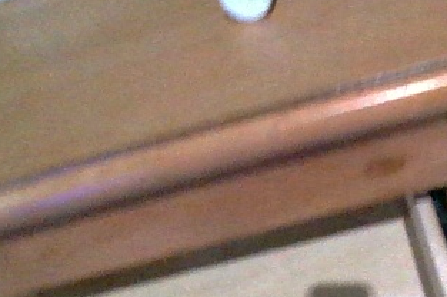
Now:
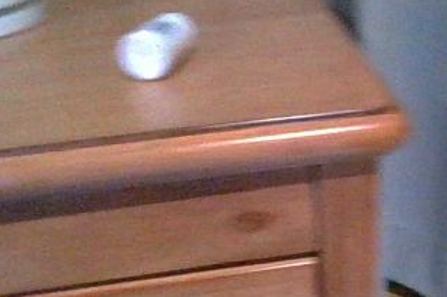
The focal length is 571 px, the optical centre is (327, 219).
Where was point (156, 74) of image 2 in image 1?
[259, 14]
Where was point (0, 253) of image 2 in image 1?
[149, 228]
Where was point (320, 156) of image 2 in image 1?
out of view
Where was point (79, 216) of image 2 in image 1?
[215, 188]
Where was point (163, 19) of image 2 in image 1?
out of view
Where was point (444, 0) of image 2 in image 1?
out of view
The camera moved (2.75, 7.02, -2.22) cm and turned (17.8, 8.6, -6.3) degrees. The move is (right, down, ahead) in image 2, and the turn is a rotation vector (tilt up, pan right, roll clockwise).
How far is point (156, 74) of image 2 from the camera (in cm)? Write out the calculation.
In image 1: (259, 14)
Lens distortion: small
Without the rotation = (259, 14) rotated by (-17.8, -8.6, 6.3) degrees = (189, 186)
Disparity in y = 186 - 74 = 112 px
Pixels from centre = 186 - 219 = -33 px
Depth = (focal length × move down - pixels from centre × move ahead) / disparity = (571 × 7.02 - (-33) × (-2.22)) / 112 = (4008.42 - 73.26) / 112 = 3935.16 / 112 = 35.1 cm
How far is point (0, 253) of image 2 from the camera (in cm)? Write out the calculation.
In image 1: (149, 228)
Lens distortion: small
Without the rotation = (149, 228) rotated by (-17.8, -8.6, 6.3) degrees = (26, 391)
Disparity in y = 391 - 253 = 138 px
Pixels from centre = 391 - 219 = 172 px
Depth = (focal length × move down - pixels from centre × move ahead) / disparity = (571 × 7.02 - 172 × (-2.22)) / 138 = (4008.42 - (-381.84)) / 138 = 4390.26 / 138 = 31.8 cm
